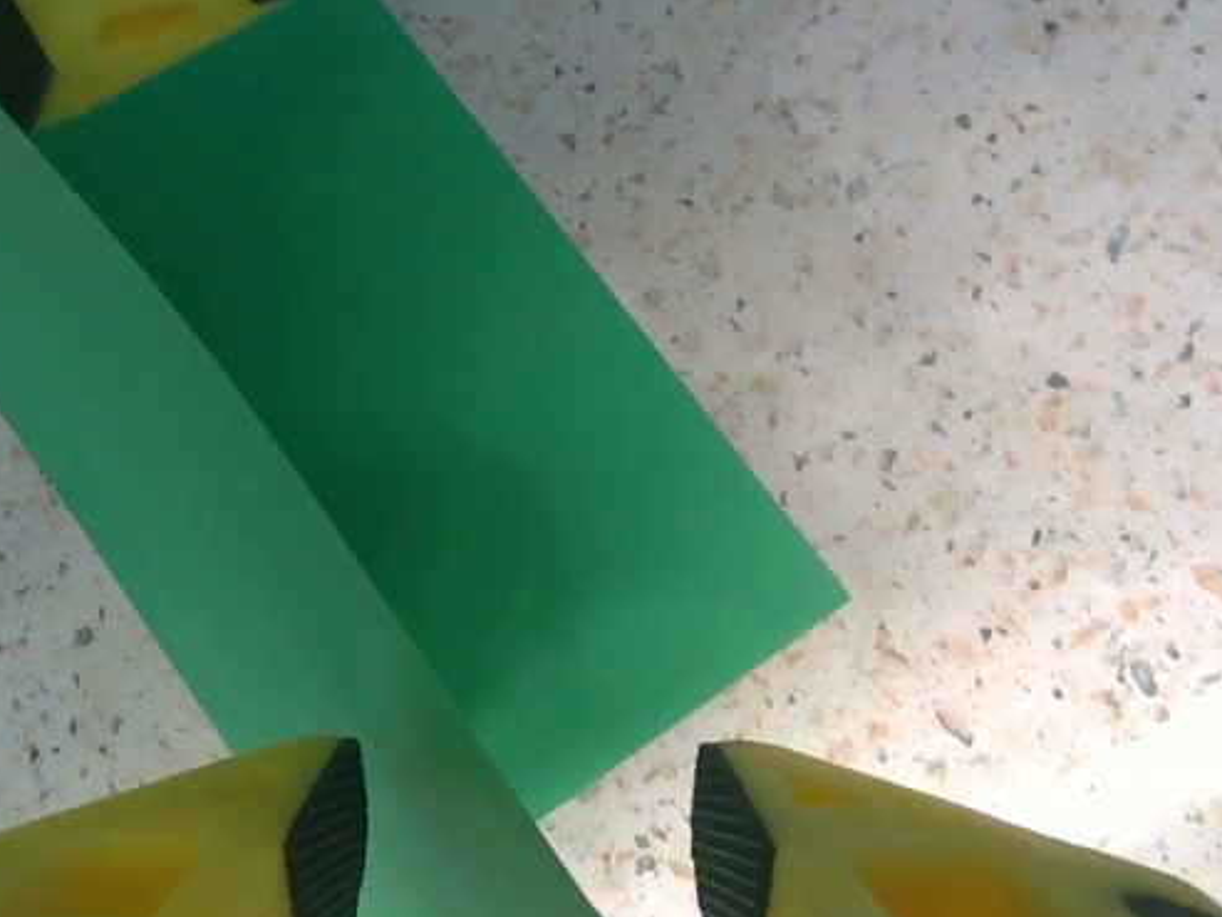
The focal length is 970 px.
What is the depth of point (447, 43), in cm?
15.6
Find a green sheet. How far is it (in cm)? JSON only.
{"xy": [397, 482], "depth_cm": 15.6}
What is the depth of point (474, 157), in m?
0.155
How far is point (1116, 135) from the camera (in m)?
0.138
